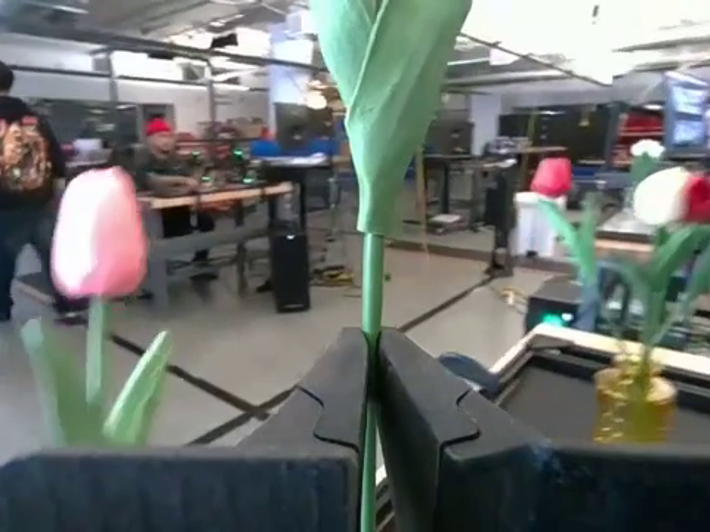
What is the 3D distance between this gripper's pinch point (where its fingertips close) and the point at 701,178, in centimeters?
38.6

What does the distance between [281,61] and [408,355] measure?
5.697 m

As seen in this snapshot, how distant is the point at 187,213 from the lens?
3.418 m

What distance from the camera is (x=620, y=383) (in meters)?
0.517

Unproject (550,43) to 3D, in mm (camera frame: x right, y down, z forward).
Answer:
(2043, -2327, 5113)

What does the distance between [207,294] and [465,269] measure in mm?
2291

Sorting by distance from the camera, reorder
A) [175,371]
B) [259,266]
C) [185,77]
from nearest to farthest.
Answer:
[175,371], [259,266], [185,77]

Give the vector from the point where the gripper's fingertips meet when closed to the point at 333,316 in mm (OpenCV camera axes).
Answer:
(-158, 339, 3259)

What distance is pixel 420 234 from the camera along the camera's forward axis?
5.523m

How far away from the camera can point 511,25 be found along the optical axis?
518.2cm

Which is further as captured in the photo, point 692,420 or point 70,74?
point 70,74

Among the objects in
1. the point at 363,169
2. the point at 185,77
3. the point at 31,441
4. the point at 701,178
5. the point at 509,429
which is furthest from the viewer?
the point at 185,77

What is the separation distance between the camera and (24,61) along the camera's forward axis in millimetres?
4427

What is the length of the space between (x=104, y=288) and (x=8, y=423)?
244.1 cm

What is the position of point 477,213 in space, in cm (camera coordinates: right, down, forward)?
(140.7, -60.8, 564.9)

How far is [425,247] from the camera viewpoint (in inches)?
203.59

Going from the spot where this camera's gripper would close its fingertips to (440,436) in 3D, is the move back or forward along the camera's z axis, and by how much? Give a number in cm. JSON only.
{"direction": "back", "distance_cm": 4.8}

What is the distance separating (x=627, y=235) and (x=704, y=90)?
144.5cm

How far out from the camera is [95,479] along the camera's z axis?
33 mm

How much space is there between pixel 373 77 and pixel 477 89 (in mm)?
5803

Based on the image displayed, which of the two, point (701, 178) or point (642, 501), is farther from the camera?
point (701, 178)

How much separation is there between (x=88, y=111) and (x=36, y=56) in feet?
2.253

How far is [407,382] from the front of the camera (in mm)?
77

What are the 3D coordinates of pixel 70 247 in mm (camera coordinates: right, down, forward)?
(-99, -6, 161)

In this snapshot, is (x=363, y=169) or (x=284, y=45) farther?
(x=284, y=45)

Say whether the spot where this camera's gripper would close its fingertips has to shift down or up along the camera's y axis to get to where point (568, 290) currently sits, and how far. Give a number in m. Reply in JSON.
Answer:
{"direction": "down", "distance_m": 0.091}

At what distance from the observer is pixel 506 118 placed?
17.494 feet
